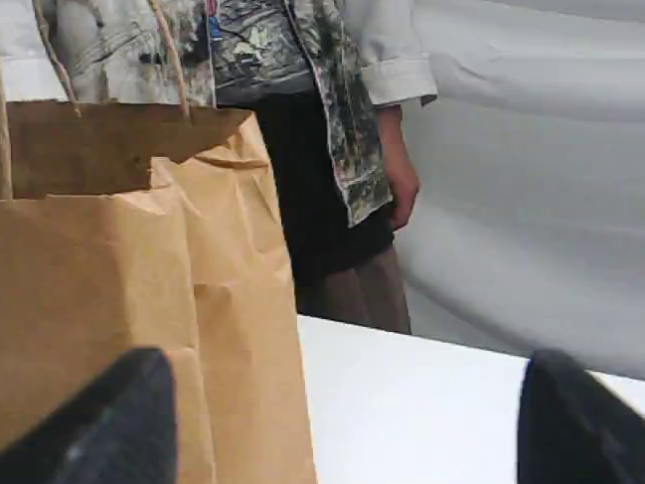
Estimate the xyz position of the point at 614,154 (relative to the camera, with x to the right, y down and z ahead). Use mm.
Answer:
(360, -108, 1109)

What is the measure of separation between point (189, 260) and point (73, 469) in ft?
0.98

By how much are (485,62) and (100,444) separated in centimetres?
108.6

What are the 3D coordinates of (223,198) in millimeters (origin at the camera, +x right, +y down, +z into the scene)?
(-46, -20, 419)

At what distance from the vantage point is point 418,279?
1.25m

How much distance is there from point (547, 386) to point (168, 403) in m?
0.05

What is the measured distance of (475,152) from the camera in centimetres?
116.5

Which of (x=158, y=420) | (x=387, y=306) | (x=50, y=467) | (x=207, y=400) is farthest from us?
(x=387, y=306)

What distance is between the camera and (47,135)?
0.52 meters

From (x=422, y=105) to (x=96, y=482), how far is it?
1108mm

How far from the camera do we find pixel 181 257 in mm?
358

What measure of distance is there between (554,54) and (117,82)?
0.52 metres

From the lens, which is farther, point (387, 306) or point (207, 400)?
point (387, 306)

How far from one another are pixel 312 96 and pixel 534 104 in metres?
0.34

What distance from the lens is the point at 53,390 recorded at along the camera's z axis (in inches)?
14.65

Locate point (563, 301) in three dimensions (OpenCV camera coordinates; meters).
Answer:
(0.315, 0.078, 1.188)

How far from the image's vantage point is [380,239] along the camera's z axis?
1.03 metres

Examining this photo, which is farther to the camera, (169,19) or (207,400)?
(169,19)

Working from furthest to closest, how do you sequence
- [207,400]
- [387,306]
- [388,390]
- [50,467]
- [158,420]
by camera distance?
[387,306]
[388,390]
[207,400]
[158,420]
[50,467]

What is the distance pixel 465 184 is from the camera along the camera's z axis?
3.883 ft

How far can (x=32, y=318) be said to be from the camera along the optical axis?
0.36m

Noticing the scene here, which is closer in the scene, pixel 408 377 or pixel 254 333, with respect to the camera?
pixel 254 333

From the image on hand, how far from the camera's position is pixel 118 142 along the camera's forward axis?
0.50 meters
